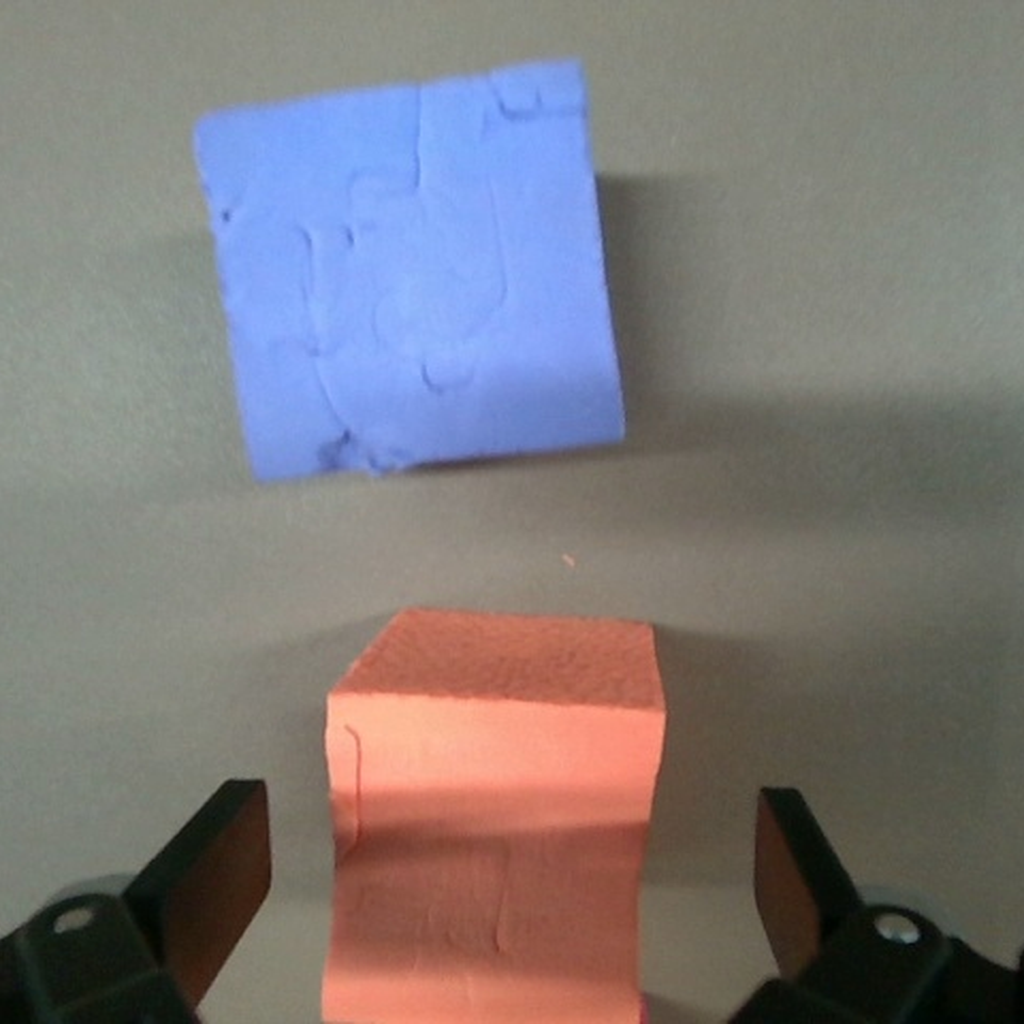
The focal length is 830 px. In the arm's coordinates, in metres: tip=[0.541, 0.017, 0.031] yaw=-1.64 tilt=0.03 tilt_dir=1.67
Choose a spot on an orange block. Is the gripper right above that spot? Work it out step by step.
Orange block: at (496, 741)
Spot straight below the gripper: (513, 833)
Error right in the picture ≈ -0.001 m
Error up in the picture ≈ 0.027 m
Picture right, in the arm's axes = (cos(yaw), sin(yaw)) = (cos(-1.64), sin(-1.64)) = (-0.069, -0.998)
Picture up, in the arm's axes = (-sin(yaw), cos(yaw)) = (0.998, -0.069)
Move = error right * picture right + error up * picture up = -0.001 * (-0.069, -0.998) + 0.027 * (0.998, -0.069) = (0.027, -0.001) m
Target = tip + move = (0.541, 0.017) + (0.027, -0.001) = (0.568, 0.016) m
Distance to move = sqrt(0.027^2 + (-0.001)^2) = 0.027 m
Lined up (within 0.02 m)? 0.027 >= 0.02, so no
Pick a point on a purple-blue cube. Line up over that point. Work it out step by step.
Purple-blue cube: at (410, 229)
Spot straight below the gripper: (513, 833)
Error right in the picture ≈ -0.012 m
Error up in the picture ≈ 0.111 m
Picture right, in the arm's axes = (cos(yaw), sin(yaw)) = (cos(-1.64), sin(-1.64)) = (-0.069, -0.998)
Picture up, in the arm's axes = (-sin(yaw), cos(yaw)) = (0.998, -0.069)
Move = error right * picture right + error up * picture up = -0.012 * (-0.069, -0.998) + 0.111 * (0.998, -0.069) = (0.112, 0.004) m
Target = tip + move = (0.541, 0.017) + (0.112, 0.004) = (0.653, 0.021) m
Distance to move = sqrt(0.112^2 + 0.004^2) = 0.112 m
Lined up to begin with (within 0.02 m)? 0.112 >= 0.02, so no
